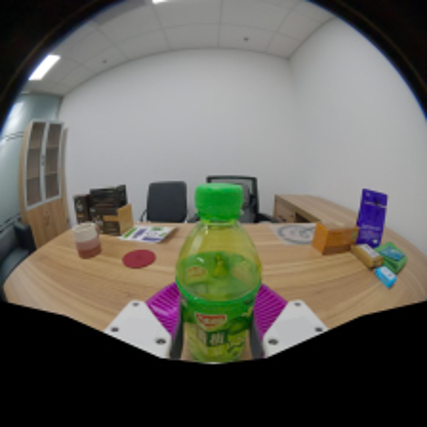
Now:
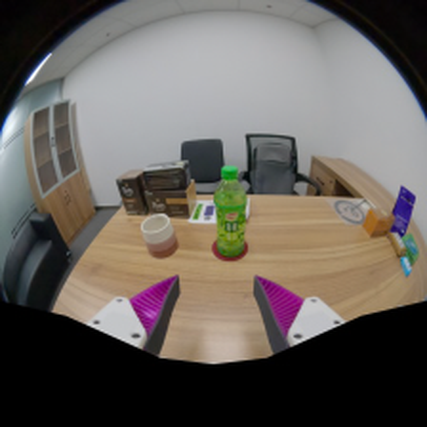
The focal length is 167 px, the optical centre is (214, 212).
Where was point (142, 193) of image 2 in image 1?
[88, 209]
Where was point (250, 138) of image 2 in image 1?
[212, 180]
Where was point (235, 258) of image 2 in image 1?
[138, 266]
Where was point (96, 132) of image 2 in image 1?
[80, 163]
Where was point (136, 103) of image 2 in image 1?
[116, 141]
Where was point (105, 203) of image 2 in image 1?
hidden
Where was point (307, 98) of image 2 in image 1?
[274, 137]
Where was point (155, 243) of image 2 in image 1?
[79, 241]
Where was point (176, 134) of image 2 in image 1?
[147, 175]
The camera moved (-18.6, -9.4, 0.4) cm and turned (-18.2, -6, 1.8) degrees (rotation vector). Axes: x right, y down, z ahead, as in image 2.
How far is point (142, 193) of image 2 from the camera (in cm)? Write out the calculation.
In image 1: (88, 209)
Lens distortion: too large to triangulate
Depth: about 52.6 cm
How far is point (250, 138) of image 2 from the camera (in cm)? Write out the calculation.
In image 1: (212, 180)
Lens distortion: too large to triangulate
Depth: about 118.7 cm
